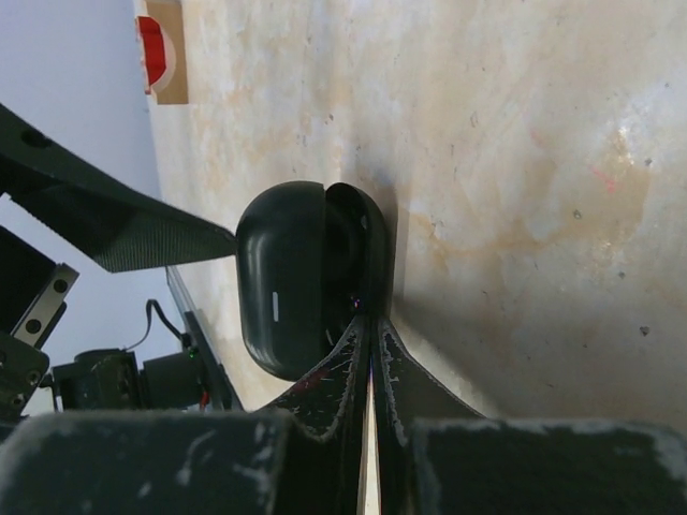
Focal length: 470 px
> Would you say the spot at pixel (258, 166) or the spot at pixel (56, 399) is farther from the camera?
spot at pixel (56, 399)
> Length of the straight line joining the spot at pixel (221, 362) and the spot at pixel (258, 166), in cm?
28.9
> distance camera the spot at pixel (262, 268)
Answer in cm.
13.4
> Which has the larger depth value, the spot at pixel (383, 107) or the spot at pixel (474, 108)?
spot at pixel (383, 107)
